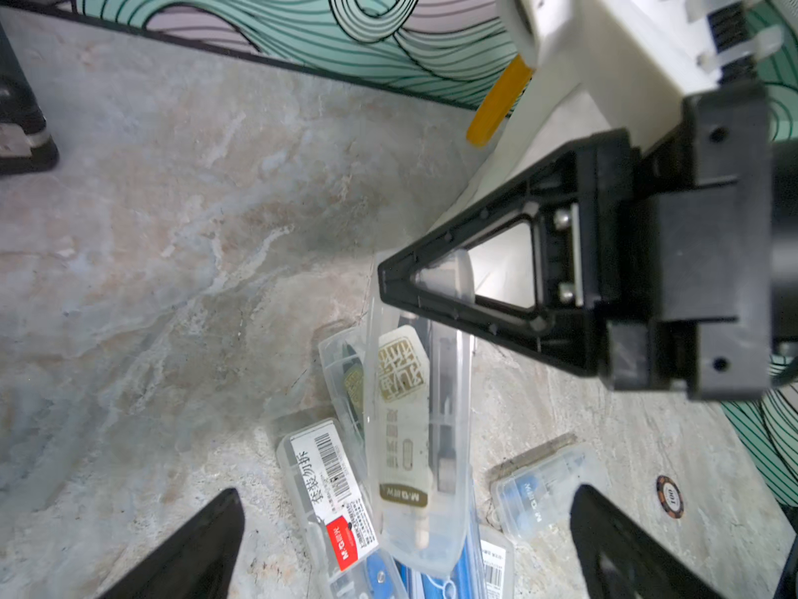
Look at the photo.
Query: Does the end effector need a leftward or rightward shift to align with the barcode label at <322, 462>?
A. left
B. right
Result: A
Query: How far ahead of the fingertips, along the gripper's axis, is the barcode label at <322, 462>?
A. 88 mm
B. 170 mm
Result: A
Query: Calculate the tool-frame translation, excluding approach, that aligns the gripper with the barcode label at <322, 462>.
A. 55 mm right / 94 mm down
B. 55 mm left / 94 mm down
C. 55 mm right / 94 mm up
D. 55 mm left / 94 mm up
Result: B
